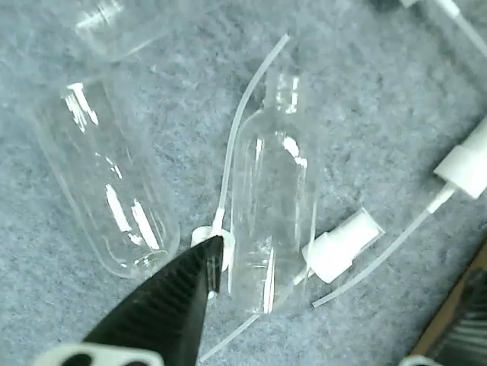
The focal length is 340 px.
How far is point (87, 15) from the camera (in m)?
0.16
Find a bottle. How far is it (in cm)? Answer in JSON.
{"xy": [99, 163], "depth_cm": 18.2}
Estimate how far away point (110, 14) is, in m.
0.16
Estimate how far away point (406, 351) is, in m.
0.23
